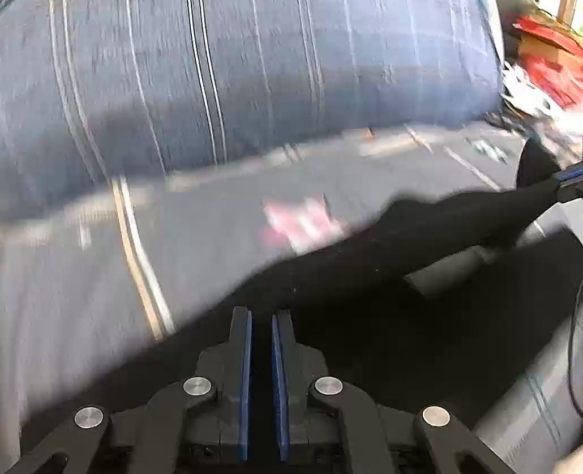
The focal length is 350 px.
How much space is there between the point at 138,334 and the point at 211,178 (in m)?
0.219

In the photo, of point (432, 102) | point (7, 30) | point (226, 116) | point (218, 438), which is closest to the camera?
point (218, 438)

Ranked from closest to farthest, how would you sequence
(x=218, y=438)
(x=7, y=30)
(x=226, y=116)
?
(x=218, y=438) → (x=7, y=30) → (x=226, y=116)

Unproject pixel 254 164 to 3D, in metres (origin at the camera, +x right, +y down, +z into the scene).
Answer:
(-0.045, -0.091, 0.432)

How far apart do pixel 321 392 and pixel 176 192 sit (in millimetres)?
332

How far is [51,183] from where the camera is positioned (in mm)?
325

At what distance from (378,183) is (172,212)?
243 millimetres

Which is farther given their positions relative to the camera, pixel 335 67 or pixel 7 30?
pixel 335 67

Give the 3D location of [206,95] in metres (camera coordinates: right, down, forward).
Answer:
(-0.097, -0.167, 0.381)

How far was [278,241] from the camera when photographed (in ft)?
1.049

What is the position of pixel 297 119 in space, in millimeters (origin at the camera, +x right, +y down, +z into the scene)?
(10, -163, 470)

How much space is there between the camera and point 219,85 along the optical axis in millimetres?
384

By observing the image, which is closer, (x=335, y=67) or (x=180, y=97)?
(x=180, y=97)

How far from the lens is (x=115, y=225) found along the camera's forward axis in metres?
0.317

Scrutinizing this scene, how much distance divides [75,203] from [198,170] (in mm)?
154

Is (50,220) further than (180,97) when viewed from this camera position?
No

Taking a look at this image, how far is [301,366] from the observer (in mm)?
86

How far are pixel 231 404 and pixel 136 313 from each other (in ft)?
0.671

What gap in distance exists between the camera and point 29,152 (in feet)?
0.954

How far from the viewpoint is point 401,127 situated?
1.890 ft

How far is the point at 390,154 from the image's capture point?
0.486 metres

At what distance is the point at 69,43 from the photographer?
0.887 feet

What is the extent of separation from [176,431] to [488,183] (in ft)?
1.708
